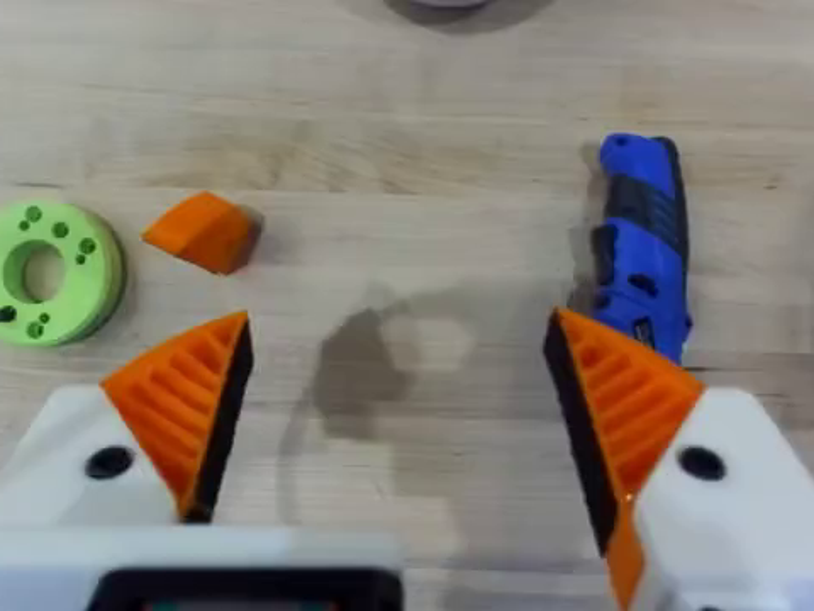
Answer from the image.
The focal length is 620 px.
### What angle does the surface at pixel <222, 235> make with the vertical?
2°.

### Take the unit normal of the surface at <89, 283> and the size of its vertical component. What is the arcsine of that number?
88°.

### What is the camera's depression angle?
86°.

